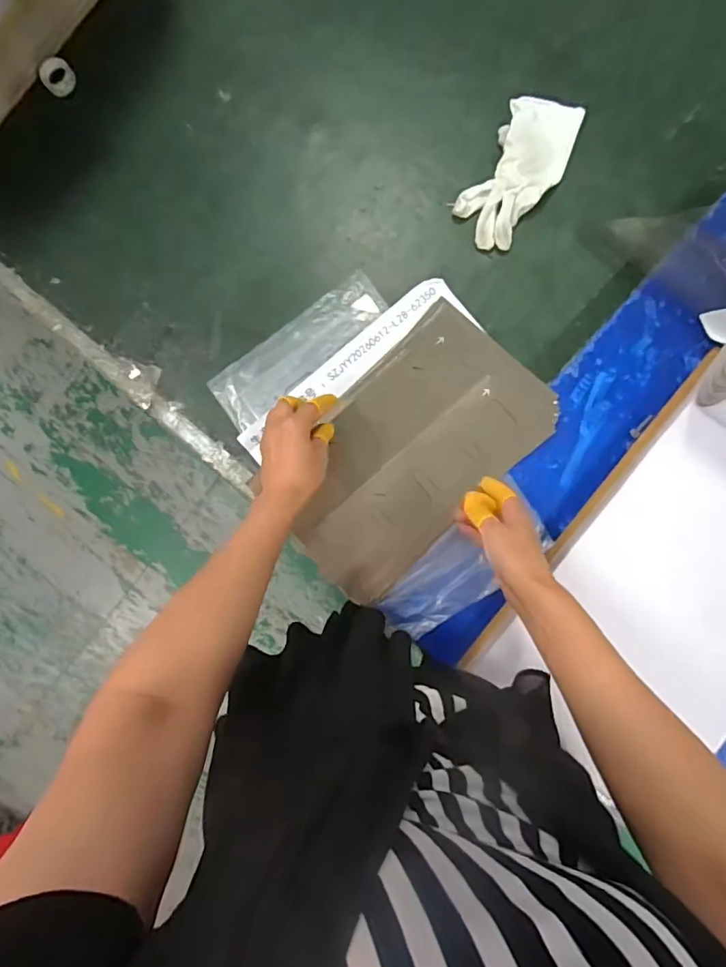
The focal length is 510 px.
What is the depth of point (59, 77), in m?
0.596
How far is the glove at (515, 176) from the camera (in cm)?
56.9
